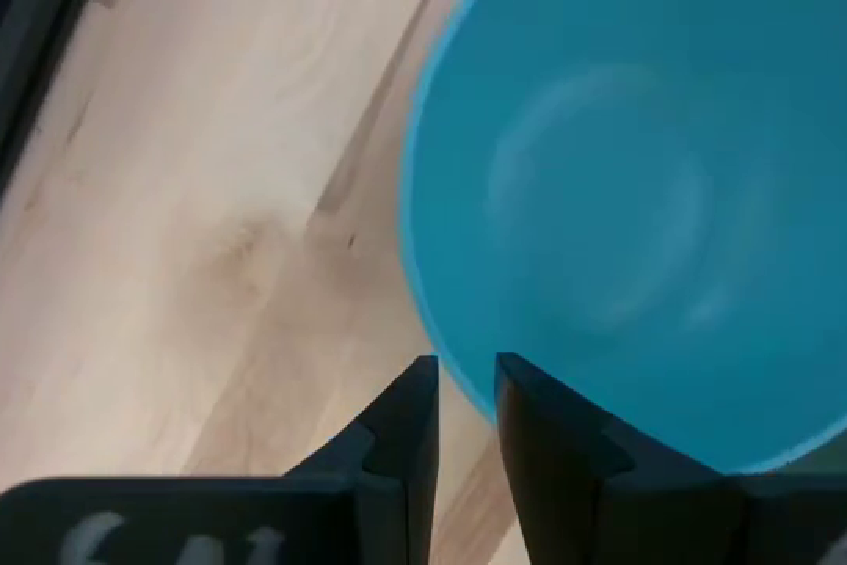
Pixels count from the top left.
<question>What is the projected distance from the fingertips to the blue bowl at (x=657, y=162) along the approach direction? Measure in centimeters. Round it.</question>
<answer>9 cm</answer>
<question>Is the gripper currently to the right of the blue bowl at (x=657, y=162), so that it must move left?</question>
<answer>no</answer>
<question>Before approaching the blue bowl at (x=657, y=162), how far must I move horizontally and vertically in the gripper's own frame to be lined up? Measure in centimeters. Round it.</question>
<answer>8 cm to the right; 4 cm up</answer>
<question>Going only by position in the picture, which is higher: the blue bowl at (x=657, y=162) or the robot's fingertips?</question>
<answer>the blue bowl at (x=657, y=162)</answer>
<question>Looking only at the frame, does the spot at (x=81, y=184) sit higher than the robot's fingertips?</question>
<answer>yes</answer>
